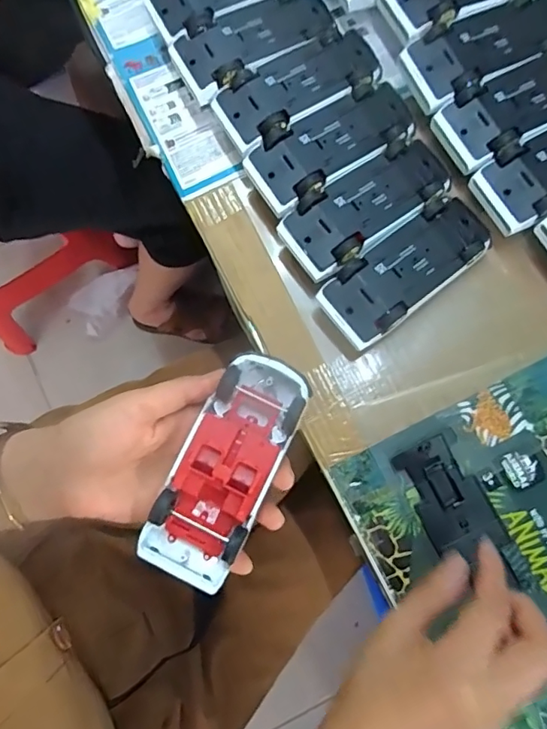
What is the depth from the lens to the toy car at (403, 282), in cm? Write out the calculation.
Edge pixels: (335, 325), (473, 212)
True span across the view ≈ 12.9 cm
Span in the image = sqrt((473 - 335)^2 + (325 - 212)^2) = 178 px
Focal length ≈ 500 px
Depth = focal length * true span / span in the image = 500 * 12.9 / 178 = 36.2 cm
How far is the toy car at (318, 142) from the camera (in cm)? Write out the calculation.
Edge pixels: (256, 188), (401, 99)
True span across the view ≈ 12.9 cm
Span in the image = sqrt((401 - 256)^2 + (188 - 99)^2) = 170 px
Depth = focal length * true span / span in the image = 500 * 12.9 / 170 = 37.9 cm
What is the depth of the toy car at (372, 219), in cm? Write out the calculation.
Edge pixels: (294, 257), (436, 156)
True span across the view ≈ 12.9 cm
Span in the image = sqrt((436 - 294)^2 + (257 - 156)^2) = 174 px
Depth = focal length * true span / span in the image = 500 * 12.9 / 174 = 37.1 cm
